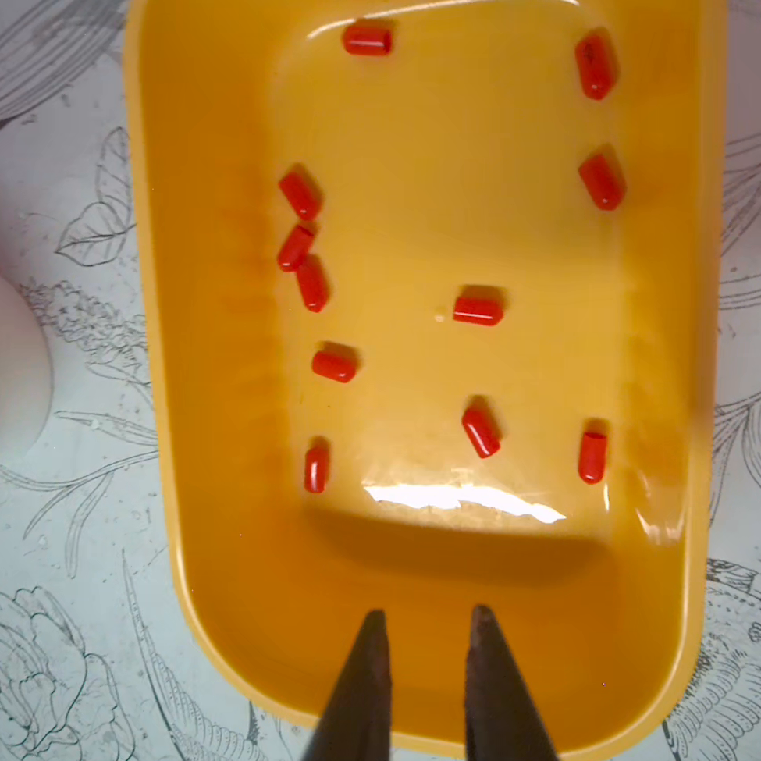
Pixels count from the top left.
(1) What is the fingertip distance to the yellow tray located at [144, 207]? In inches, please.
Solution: About 5.6 inches.
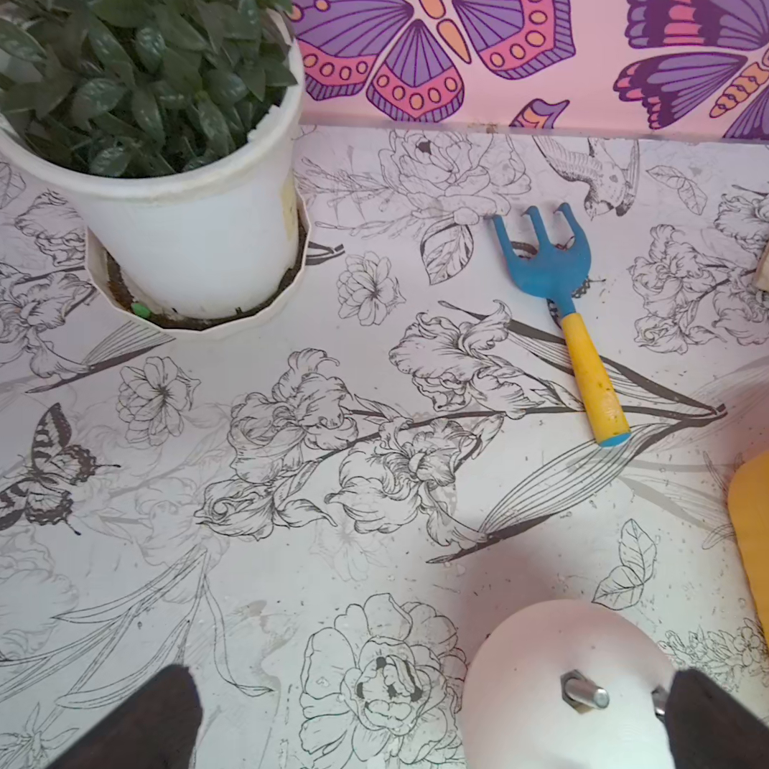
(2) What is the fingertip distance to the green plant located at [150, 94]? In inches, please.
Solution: About 10.9 inches.
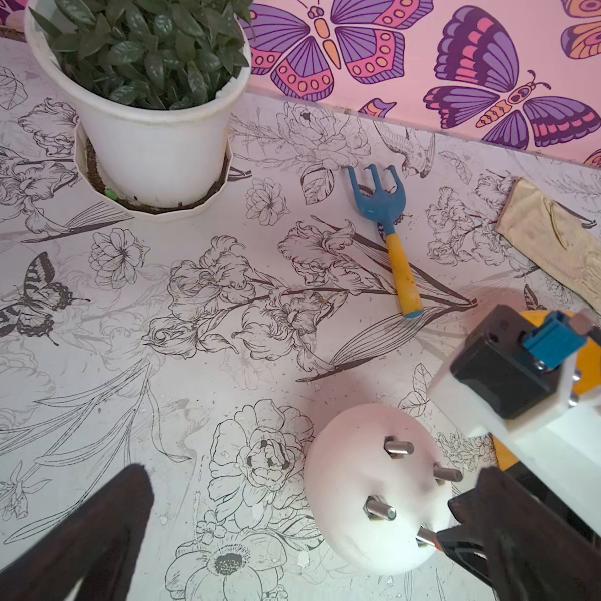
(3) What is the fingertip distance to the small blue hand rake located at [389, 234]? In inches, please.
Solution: About 14.9 inches.
